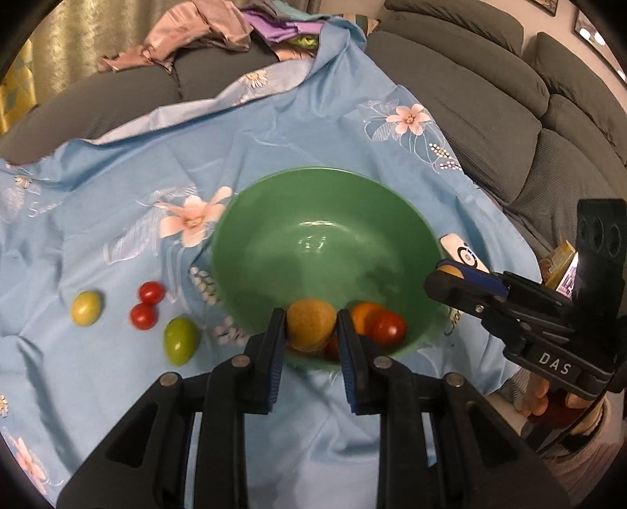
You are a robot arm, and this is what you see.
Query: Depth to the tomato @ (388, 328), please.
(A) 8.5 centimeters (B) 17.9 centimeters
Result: (B) 17.9 centimeters
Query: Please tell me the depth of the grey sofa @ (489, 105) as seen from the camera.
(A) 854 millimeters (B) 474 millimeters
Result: (B) 474 millimeters
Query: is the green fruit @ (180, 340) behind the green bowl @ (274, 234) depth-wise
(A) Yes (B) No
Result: (B) No
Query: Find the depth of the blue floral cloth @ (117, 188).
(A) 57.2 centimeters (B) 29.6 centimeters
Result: (B) 29.6 centimeters
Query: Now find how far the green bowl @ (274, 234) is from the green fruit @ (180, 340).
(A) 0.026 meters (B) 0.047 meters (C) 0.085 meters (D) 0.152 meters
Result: (D) 0.152 meters
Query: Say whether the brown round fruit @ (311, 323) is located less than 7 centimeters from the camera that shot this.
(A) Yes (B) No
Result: (B) No
